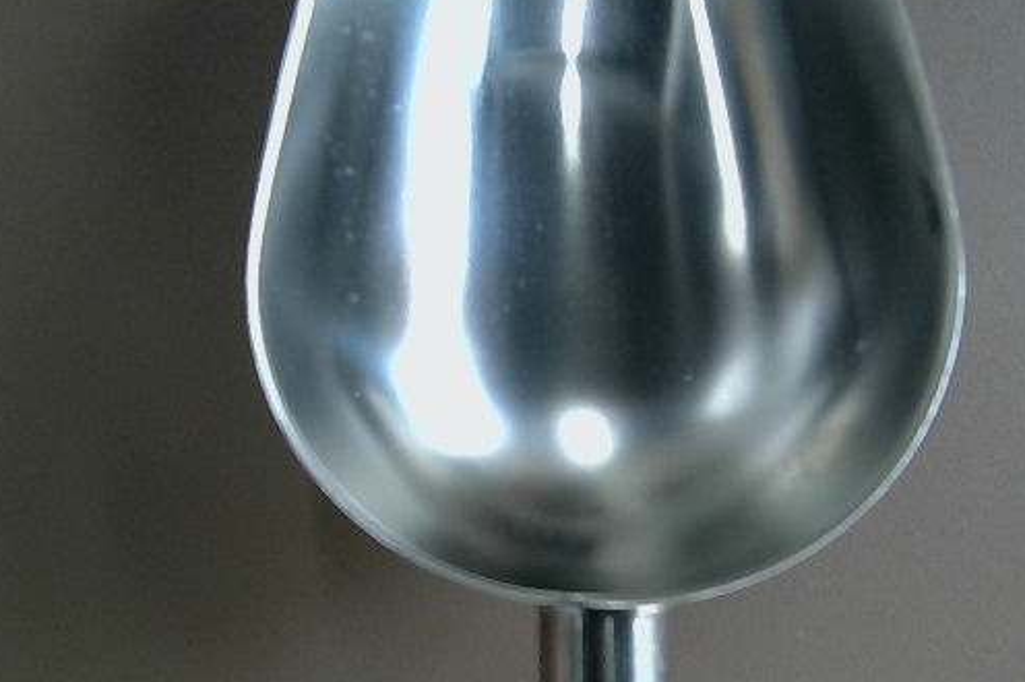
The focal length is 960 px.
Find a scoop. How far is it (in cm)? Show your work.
Pixel: (608, 257)
Endpoints: (306, 469), (902, 469)
Apparent size = 902 − 306 = 596 px
Real size ≈ 7.7 cm
Distance = focal length × real size ÷ apparent size = 960 × 7.7 ÷ 596 = 12.4 cm
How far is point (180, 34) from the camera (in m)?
0.182
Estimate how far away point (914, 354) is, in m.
0.132
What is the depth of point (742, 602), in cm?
19.8
